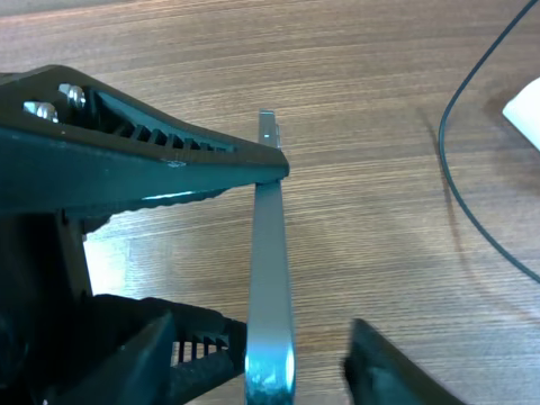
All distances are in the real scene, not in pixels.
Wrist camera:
[request] Kindly provide the distance between point (x=433, y=195) and point (x=180, y=228). Reply in plain English.
[reply] Measured in 3D, the distance from point (x=433, y=195) to point (x=180, y=228) is 22.5 cm.
[request] Point (x=370, y=290) — depth? Reply in plain English.
[reply] Relative to the camera, point (x=370, y=290) sits at a depth of 29.7 cm.
[request] Between point (x=180, y=228) and point (x=335, y=47), which is nearer the lens? Reply in plain English.
[reply] Of point (x=335, y=47) and point (x=180, y=228), the one in front from the camera's view is point (x=180, y=228).
[request] Determine whether point (x=433, y=195) or point (x=232, y=352) is closer to the camera. Reply in plain English.
[reply] Checking point (x=433, y=195) against point (x=232, y=352), the one with less depth is point (x=232, y=352).
[request] Between point (x=23, y=122) and point (x=208, y=182), which is nearer the lens? Reply in plain English.
[reply] Of point (x=208, y=182) and point (x=23, y=122), the one in front from the camera's view is point (x=23, y=122).
[request] Next, the distance between point (x=232, y=352) and point (x=23, y=122). Reply in plain English.
[reply] The vector from point (x=232, y=352) to point (x=23, y=122) has a length of 10.7 cm.
[request] What distance separates point (x=335, y=47) from point (x=208, y=182)? Reply in plain English.
[reply] The actual distance between point (x=335, y=47) and point (x=208, y=182) is close to 34.0 cm.
